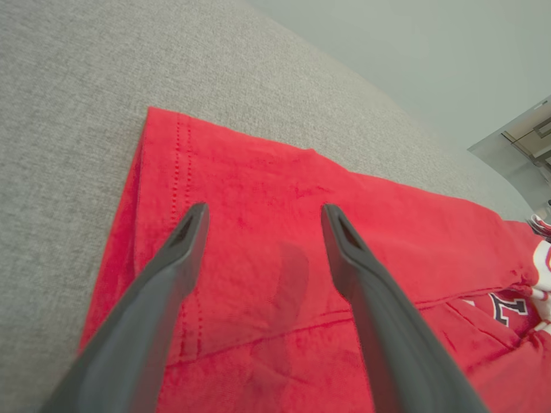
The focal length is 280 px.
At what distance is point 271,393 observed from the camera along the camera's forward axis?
9.7 centimetres

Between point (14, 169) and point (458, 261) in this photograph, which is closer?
point (14, 169)

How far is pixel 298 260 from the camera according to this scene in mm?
120

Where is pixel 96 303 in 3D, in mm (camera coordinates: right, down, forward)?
(-55, 30, 82)

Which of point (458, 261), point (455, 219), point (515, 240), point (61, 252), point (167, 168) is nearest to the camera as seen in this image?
point (61, 252)

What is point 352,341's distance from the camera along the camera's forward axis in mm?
123

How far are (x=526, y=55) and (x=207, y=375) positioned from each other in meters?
0.894

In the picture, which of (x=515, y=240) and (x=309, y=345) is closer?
(x=309, y=345)

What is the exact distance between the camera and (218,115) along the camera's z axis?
0.475 ft

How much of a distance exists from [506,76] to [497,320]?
0.738m

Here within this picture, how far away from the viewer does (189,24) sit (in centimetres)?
17.5

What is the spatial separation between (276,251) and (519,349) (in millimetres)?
172

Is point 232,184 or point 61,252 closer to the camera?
point 61,252

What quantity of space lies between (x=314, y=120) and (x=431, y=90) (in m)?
0.670

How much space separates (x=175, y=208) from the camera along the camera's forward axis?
10.1cm

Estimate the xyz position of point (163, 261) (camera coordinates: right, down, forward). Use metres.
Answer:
(-0.030, 0.015, 0.073)

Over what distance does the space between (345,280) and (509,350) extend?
0.170 meters

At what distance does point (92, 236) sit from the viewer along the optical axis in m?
0.089

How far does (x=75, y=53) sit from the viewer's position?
11.5cm

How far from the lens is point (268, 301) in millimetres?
106

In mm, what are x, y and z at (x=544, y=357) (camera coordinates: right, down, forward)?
(174, 97, 184)

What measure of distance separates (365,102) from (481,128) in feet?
2.398

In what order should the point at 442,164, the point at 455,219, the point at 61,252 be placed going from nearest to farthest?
the point at 61,252 < the point at 455,219 < the point at 442,164
